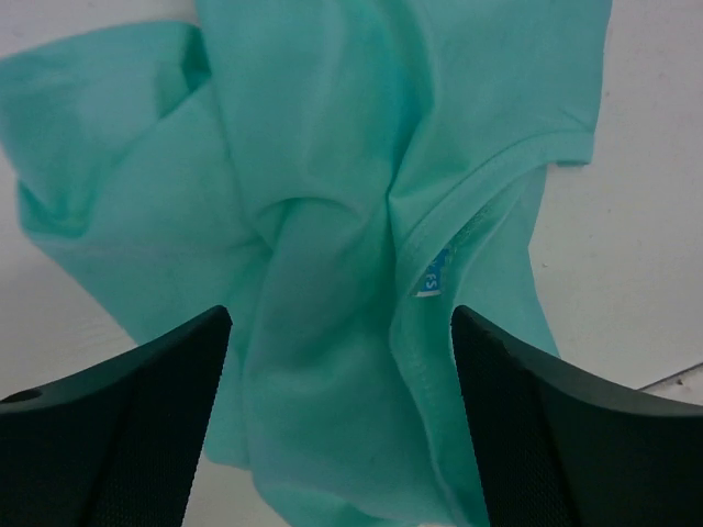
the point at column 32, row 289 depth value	202 millimetres.
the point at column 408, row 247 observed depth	179 millimetres.
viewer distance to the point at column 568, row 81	208 millimetres.
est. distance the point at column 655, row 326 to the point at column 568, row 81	173 millimetres.
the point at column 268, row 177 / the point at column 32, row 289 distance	134 millimetres.
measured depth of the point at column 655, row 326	277 millimetres.
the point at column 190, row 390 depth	116 millimetres.
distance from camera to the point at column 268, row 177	167 millimetres.
